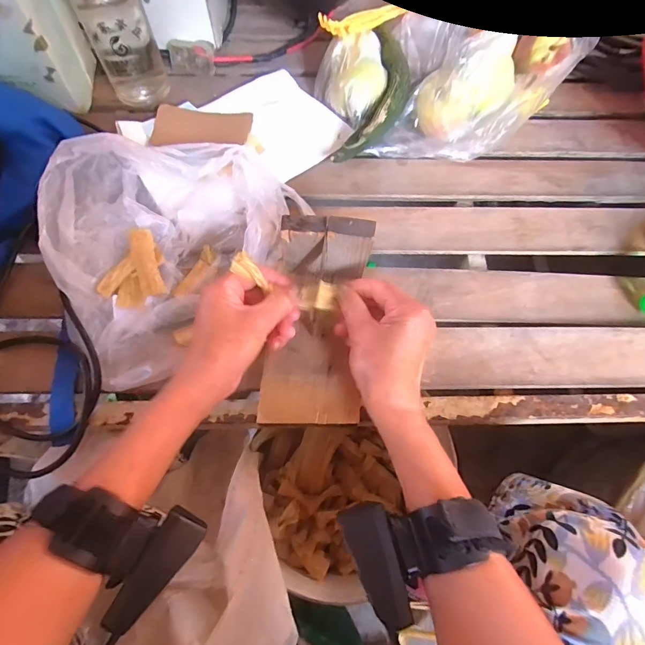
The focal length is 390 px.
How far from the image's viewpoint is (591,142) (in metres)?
0.491

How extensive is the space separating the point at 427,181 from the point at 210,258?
265 millimetres

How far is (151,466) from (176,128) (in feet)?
1.283

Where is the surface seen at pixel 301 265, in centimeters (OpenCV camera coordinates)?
(-2.0, -5.3, 36.0)

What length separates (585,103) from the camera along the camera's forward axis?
52.4cm

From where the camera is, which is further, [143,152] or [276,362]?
[143,152]

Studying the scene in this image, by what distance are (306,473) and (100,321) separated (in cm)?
28.5

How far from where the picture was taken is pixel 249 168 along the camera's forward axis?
1.294 ft

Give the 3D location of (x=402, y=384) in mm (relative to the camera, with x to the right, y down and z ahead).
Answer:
(57, 44, 278)

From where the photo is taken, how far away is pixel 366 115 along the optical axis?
457mm

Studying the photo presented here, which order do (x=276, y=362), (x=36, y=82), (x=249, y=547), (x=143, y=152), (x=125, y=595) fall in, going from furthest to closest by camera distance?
(x=36, y=82), (x=143, y=152), (x=276, y=362), (x=249, y=547), (x=125, y=595)

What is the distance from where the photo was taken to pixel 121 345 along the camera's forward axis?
34.7cm

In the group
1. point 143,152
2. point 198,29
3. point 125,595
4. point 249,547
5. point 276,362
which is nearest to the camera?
point 125,595

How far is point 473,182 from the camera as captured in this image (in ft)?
1.514

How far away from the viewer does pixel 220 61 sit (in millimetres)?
505

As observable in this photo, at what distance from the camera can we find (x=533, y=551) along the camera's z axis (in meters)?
0.250

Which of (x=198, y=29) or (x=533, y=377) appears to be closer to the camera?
(x=533, y=377)

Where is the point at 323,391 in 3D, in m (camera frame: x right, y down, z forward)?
(0.001, 0.058, 0.330)

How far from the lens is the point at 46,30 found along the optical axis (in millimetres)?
397

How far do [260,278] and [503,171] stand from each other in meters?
0.346

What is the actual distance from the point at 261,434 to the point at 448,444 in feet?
0.799

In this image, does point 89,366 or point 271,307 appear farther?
point 89,366

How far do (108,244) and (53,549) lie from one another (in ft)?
0.887
